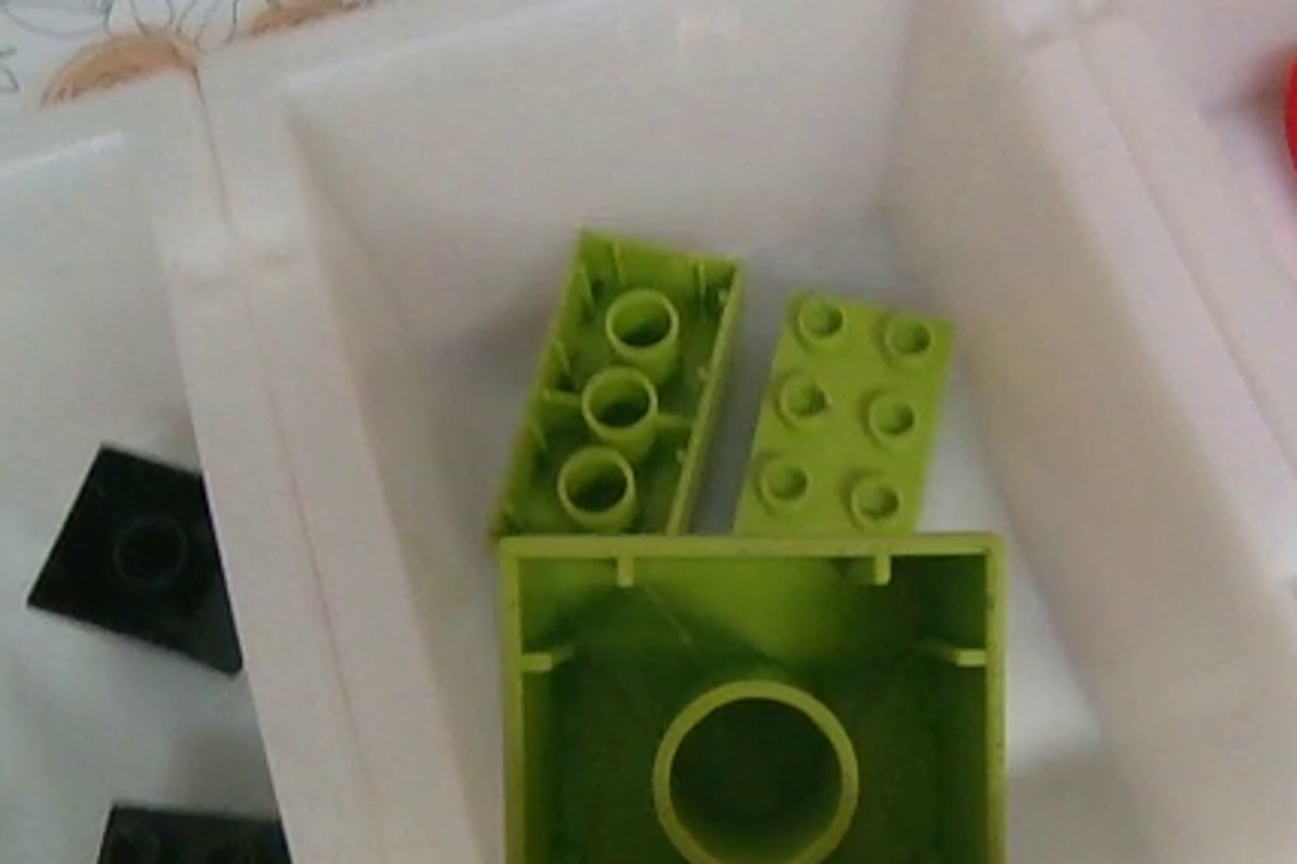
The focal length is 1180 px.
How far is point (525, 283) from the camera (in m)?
0.226
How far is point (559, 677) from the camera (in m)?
0.087
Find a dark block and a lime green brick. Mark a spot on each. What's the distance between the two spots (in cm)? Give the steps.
Dark block: pixel (134, 568), depth ~ 20.4 cm
Lime green brick: pixel (619, 419), depth ~ 21.6 cm
Offset in the image plane ~ 8.8 cm
Depth offset = 21.6 - 20.4 = 1.2 cm
Total distance = sqrt(offset in the image plane**2 + depth offset**2) = sqrt(8.8**2 + 1.2**2) = 8.9 cm
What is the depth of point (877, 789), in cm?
8.8
